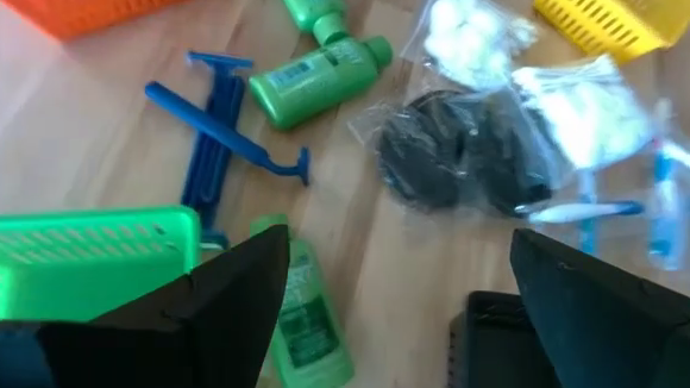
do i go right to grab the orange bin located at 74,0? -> No.
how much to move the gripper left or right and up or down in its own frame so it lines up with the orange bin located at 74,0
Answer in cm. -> 18.1 centimeters to the left; 8.0 centimeters up.
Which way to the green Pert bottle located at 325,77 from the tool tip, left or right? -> Left.
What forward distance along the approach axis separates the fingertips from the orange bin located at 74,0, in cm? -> Approx. 14.8 centimeters.
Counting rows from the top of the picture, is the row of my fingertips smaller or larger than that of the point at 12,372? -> Smaller.
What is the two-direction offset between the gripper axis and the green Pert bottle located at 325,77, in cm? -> 3.8 centimeters to the left; 3.5 centimeters up.
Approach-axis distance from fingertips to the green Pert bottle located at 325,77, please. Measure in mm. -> Approx. 163 millimeters.
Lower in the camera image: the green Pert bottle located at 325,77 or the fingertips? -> The fingertips.
